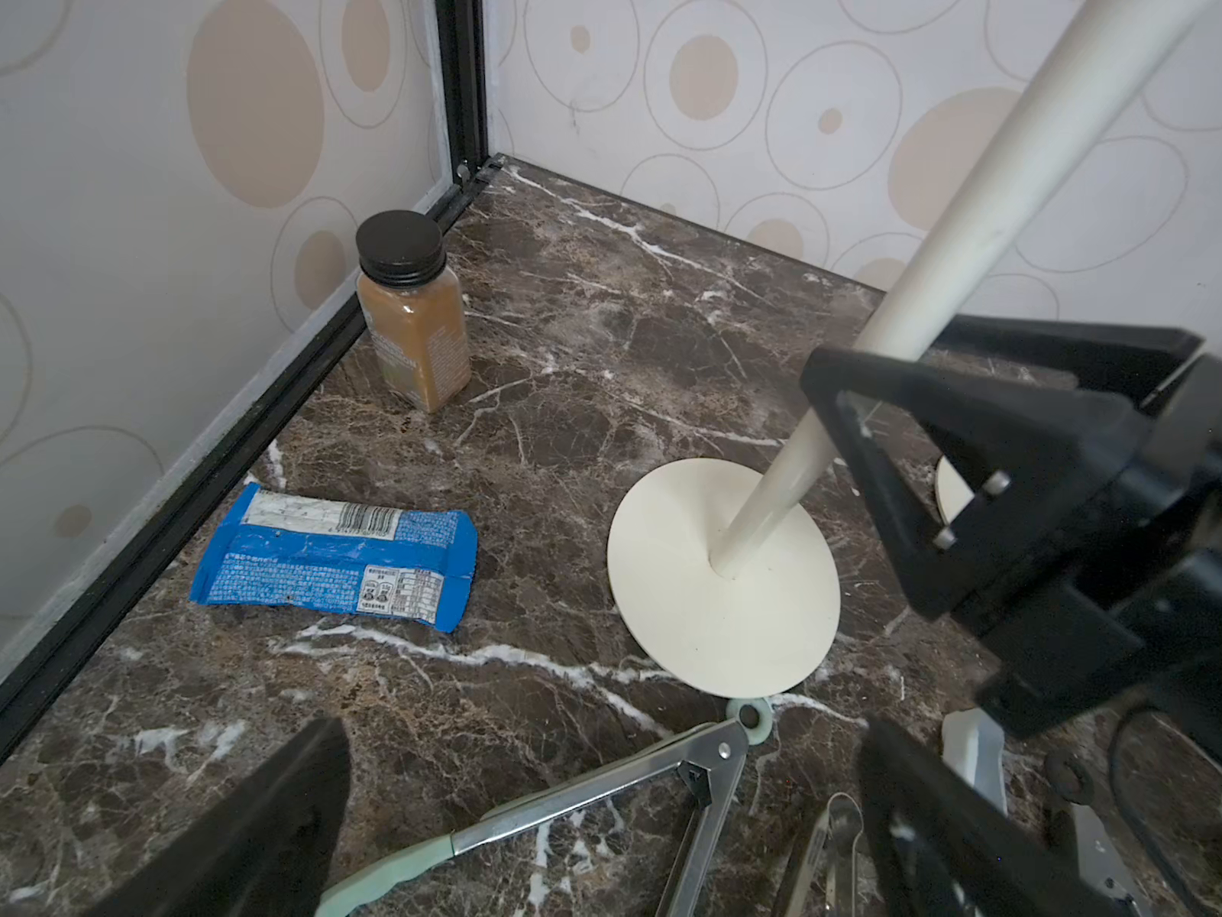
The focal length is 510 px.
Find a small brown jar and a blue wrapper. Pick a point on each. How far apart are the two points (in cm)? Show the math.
Small brown jar: at (406, 281), depth: about 25.9 cm
Blue wrapper: at (325, 555), depth: about 26.6 cm
Offset across the image: about 13.8 cm
Depth offset = 26.6 - 25.9 = 0.7 cm
Distance = sqrt(offset across the image^2 + depth offset^2) = sqrt(13.8^2 + 0.7^2) = 13.8 cm
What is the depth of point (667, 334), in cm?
40.6
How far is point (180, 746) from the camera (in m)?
0.226
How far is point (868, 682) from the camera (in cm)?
28.6
